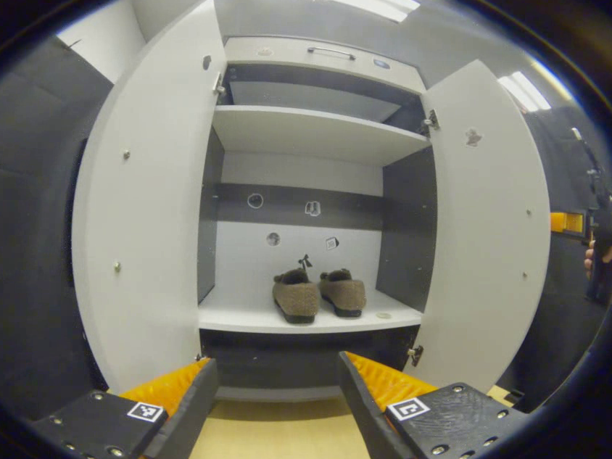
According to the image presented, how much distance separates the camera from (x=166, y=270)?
0.775 feet

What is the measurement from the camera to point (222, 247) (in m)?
0.600

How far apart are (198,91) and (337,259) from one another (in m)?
0.586

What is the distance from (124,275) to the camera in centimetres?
14.5

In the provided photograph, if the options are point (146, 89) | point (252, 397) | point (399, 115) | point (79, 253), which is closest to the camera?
point (79, 253)

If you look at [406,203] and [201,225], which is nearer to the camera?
[201,225]

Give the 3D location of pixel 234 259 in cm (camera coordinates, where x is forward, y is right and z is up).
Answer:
(60.8, -19.5, -9.5)

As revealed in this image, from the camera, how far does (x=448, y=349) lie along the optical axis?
0.342m

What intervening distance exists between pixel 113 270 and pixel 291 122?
1.443 feet

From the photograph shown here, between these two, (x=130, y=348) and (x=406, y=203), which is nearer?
(x=130, y=348)

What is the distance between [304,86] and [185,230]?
0.516 metres

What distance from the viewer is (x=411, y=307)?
1.666 feet

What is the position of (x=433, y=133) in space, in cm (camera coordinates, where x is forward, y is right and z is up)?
(44.2, 30.8, 25.5)

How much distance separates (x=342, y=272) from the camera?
541 millimetres

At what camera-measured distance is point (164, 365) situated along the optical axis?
0.645 feet

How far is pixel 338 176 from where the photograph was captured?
66.2 centimetres

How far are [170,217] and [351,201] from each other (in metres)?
0.528

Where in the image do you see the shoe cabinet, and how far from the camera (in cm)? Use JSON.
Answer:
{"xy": [313, 125], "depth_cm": 45.3}
